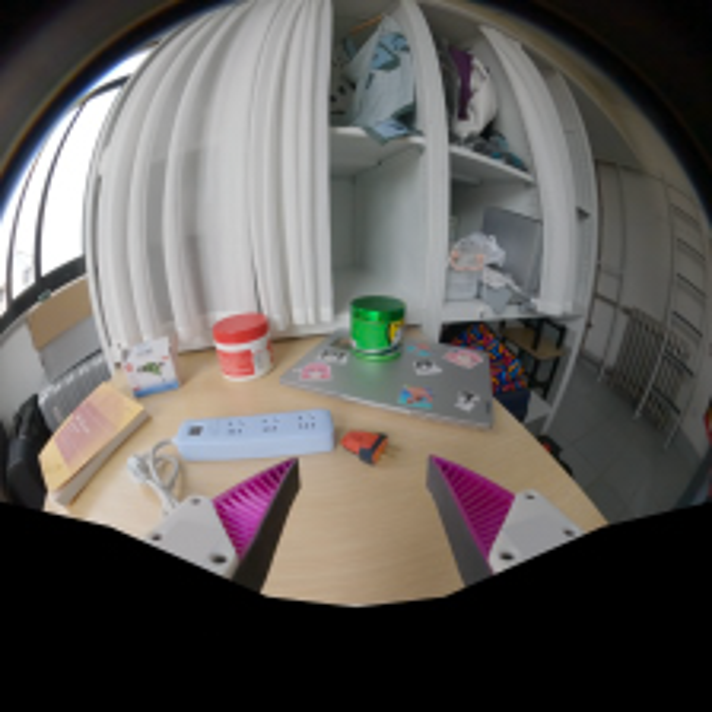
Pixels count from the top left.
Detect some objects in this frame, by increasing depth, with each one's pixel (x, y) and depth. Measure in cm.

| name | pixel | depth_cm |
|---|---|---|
| orange plug adapter | [370, 446] | 27.8 |
| light blue power strip | [313, 430] | 28.9 |
| small white box | [147, 367] | 36.3 |
| white jar with red lid | [243, 341] | 40.0 |
| gray laptop with stickers | [427, 379] | 40.3 |
| green jar | [376, 322] | 42.7 |
| small white box | [462, 284] | 66.8 |
| colorful patterned bag | [506, 373] | 78.3 |

